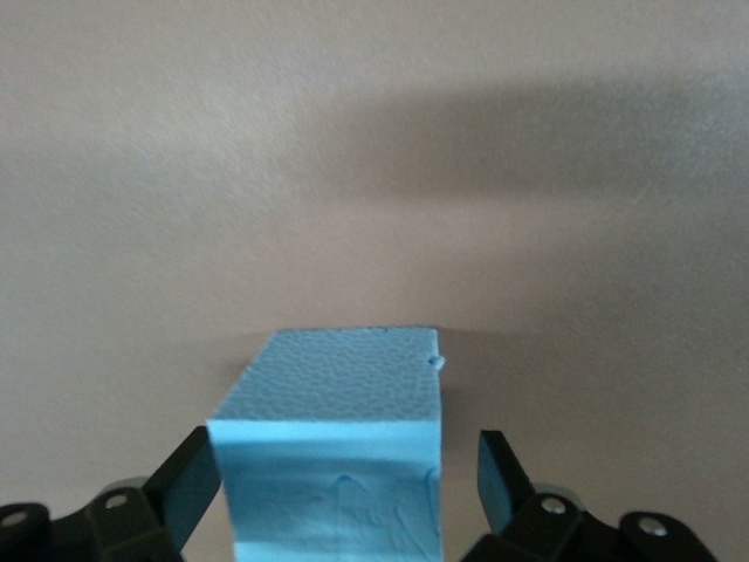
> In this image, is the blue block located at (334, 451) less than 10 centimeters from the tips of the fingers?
yes
